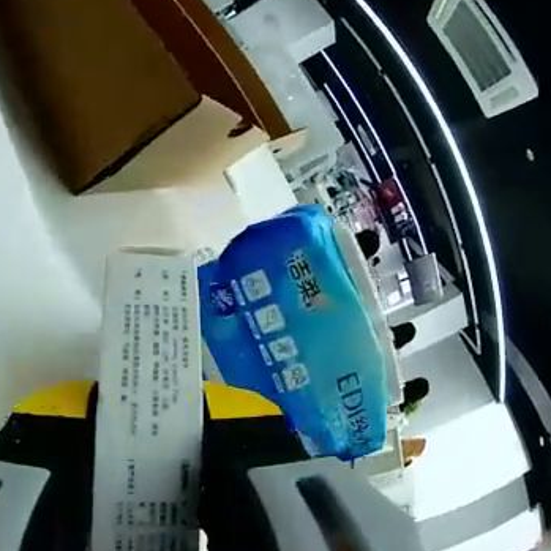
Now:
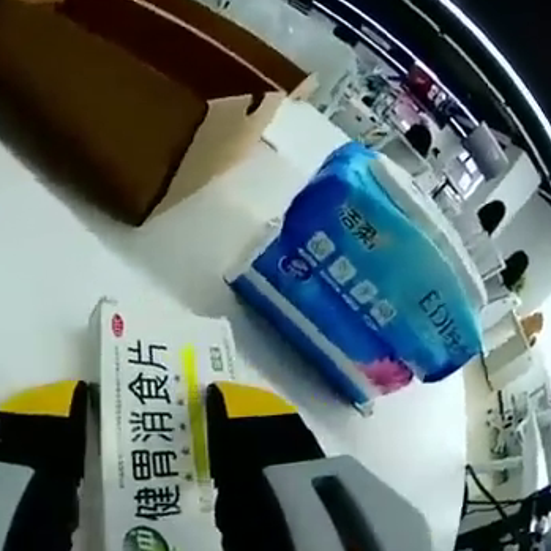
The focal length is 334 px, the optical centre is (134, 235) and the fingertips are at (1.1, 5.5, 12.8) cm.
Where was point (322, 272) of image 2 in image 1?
[248, 313]
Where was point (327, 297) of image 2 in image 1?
[242, 342]
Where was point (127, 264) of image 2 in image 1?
[47, 230]
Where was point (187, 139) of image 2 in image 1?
[162, 126]
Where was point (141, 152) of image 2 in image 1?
[113, 119]
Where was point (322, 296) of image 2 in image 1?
[237, 338]
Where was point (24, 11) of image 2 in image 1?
out of view
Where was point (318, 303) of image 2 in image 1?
[229, 345]
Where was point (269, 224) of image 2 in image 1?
[200, 252]
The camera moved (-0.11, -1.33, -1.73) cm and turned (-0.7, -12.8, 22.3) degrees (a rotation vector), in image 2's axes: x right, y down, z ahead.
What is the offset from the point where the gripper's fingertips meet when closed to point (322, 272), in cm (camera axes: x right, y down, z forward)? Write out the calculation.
Same point in image 1: (248, 313)
Lens distortion: too large to triangulate
Depth by eye ≈ 15.7 cm
Right of the camera ≈ 10.0 cm
Down from the camera ≈ 2.0 cm
Offset = (right, down, depth) - fingertips = (10.0, 2.0, 15.7) - (1.1, 5.5, 12.8) = (8.9, -3.5, 2.9) cm
Between the fingers? no
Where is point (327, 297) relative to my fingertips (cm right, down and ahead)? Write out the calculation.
Same point in image 1: (242, 342)
Lens distortion: too large to triangulate
Depth by eye ≈ 16.0 cm
Right of the camera ≈ 10.6 cm
Down from the camera ≈ 3.4 cm
Offset = (right, down, depth) - fingertips = (10.6, 3.4, 16.0) - (1.1, 5.5, 12.8) = (9.5, -2.1, 3.2) cm
Between the fingers? no
